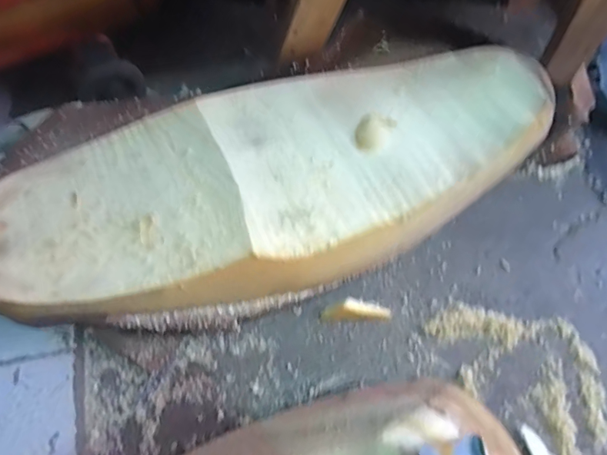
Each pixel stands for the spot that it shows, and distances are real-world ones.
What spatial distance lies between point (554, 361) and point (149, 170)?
52.7cm

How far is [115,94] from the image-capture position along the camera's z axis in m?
0.606

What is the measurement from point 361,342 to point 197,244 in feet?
0.767

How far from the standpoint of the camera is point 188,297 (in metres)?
0.490

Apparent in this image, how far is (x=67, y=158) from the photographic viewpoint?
52.3 centimetres

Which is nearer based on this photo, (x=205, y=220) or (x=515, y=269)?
(x=205, y=220)

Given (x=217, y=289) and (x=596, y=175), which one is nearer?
(x=217, y=289)

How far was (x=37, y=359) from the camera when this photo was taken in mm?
505

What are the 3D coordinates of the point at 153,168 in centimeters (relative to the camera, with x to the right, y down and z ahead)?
(-17.8, -7.0, 51.5)

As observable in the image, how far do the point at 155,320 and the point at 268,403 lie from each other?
162 millimetres

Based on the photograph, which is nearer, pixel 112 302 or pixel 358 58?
pixel 112 302

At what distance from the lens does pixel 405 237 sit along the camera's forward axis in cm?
55.1

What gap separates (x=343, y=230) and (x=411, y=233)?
9.9 cm

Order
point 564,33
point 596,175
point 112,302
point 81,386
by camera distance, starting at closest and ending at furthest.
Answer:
1. point 112,302
2. point 81,386
3. point 564,33
4. point 596,175

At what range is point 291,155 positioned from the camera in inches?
21.25

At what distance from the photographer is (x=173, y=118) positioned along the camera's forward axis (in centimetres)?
54.0

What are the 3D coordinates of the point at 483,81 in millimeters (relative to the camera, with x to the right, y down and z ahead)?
(215, -177, 560)

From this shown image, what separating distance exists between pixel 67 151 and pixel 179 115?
0.145m

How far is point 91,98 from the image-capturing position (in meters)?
0.584

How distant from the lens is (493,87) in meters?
0.555

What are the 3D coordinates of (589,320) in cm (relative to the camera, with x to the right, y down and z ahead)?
(34.6, 11.3, 58.4)

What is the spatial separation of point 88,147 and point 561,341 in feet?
2.027

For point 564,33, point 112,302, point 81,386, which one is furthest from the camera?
point 564,33
